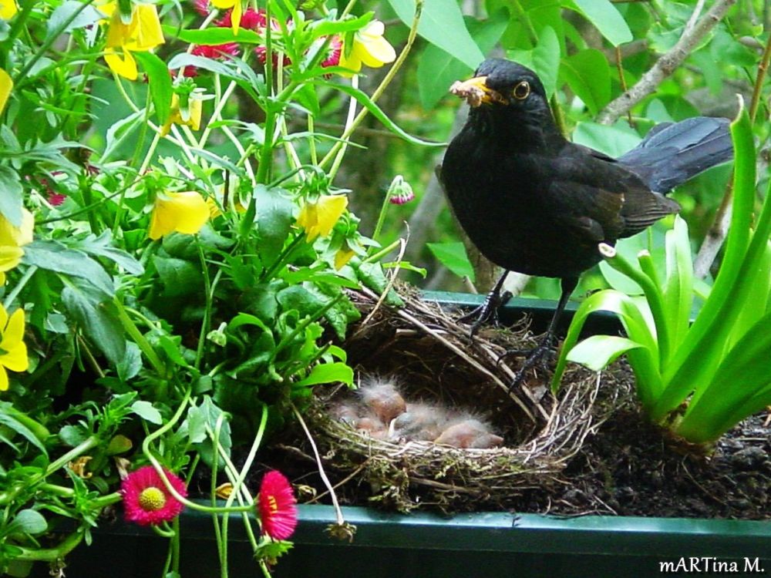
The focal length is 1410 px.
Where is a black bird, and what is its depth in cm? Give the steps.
Location: (559, 183)
Edges: (443, 183), (730, 158)
Size in pixels = √((730 − 443)² + (183 − 158)²) = 288 px
Real size ≈ 16.5 cm
Depth = focal length × real size / size in pixels = 1410 × 16.5 / 288 = 80.8 cm
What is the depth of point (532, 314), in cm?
83.4
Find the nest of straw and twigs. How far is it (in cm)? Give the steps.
Location: (456, 385)
Edges: (318, 399), (597, 427)
Size in pixels = √((597 − 318)² + (427 − 399)²) = 280 px
Real size ≈ 14.5 cm
Depth = focal length × real size / size in pixels = 1410 × 14.5 / 280 = 73.0 cm
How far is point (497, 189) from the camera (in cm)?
79.7
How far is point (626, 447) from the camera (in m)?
0.70
